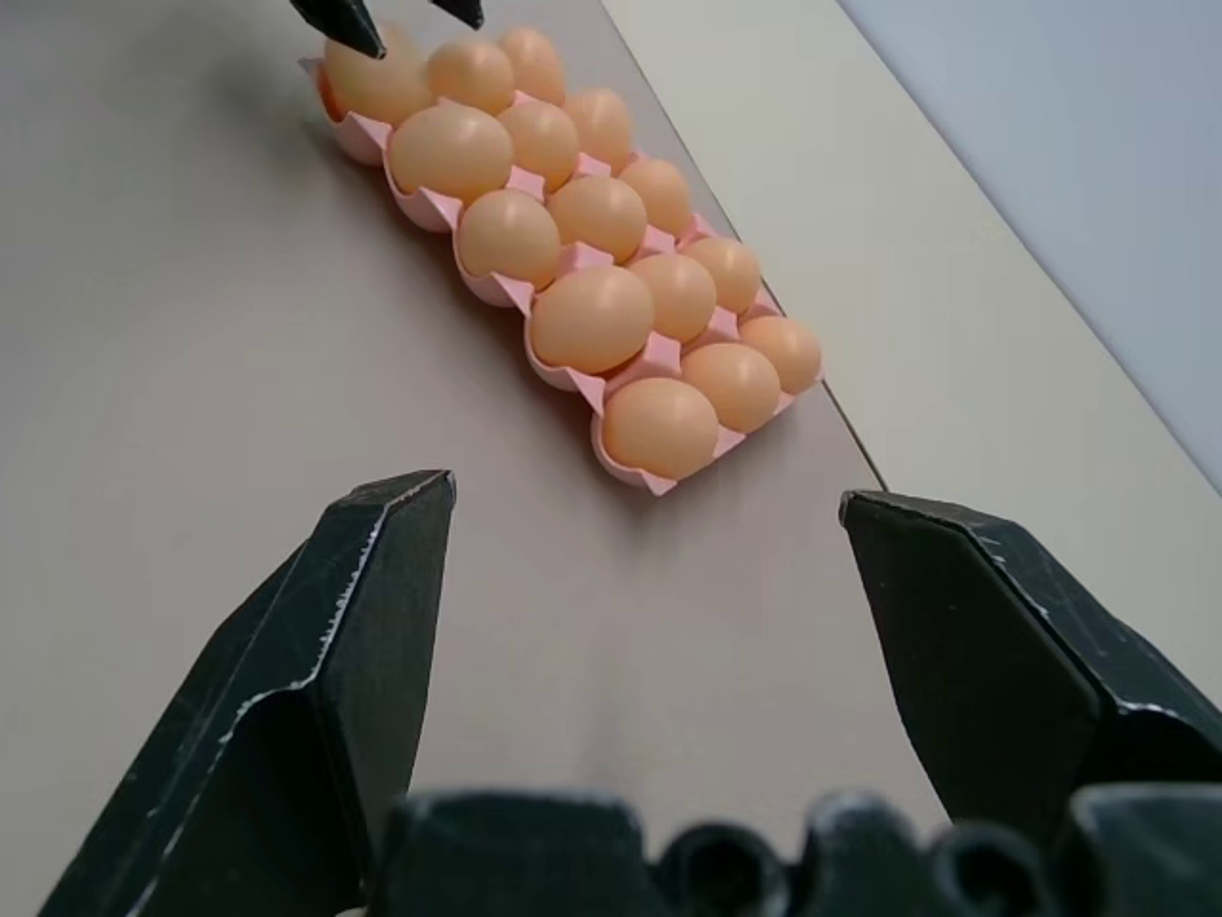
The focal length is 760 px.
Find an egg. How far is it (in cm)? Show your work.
Position in the image: (592, 319)
Opposite edges: (529, 319), (652, 319)
Span in pixels = 652 - 529 = 123 px
Physical span ≈ 4.5 cm
Depth = focal length · physical span / span in pixels = 760 · 4.5 / 123 = 27.8 cm
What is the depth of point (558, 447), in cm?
28.1
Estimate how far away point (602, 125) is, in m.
0.352
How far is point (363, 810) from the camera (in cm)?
6.4
